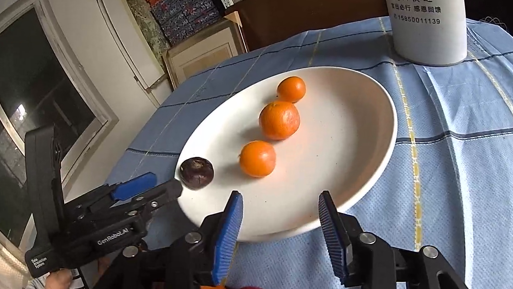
I'm wondering whether the orange at pixel 279,119 is less wide than 3.4 cm.
Options: No | Yes

No

I'd like to know the distance between the white plate at pixel 340,150 and the orange at pixel 279,119.
Options: 4.9 cm | 7.2 cm

7.2 cm

